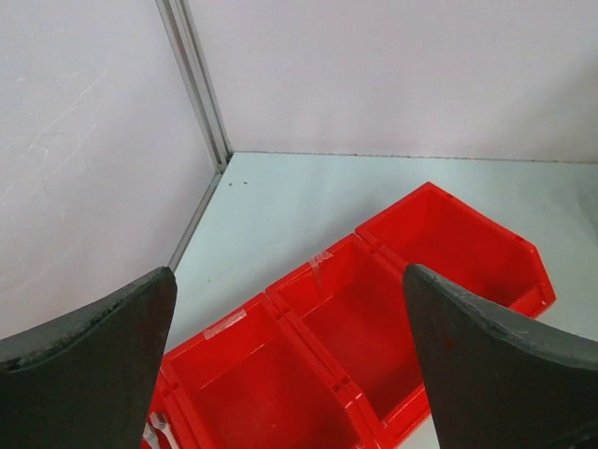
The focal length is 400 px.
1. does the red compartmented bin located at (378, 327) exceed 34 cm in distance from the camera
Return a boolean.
true
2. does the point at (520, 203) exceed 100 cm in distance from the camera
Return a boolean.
false
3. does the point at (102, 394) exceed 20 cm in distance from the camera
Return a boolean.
false
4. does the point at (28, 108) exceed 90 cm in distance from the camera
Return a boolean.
false
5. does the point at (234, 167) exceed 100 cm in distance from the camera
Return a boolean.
false
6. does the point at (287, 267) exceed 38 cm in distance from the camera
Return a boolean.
true
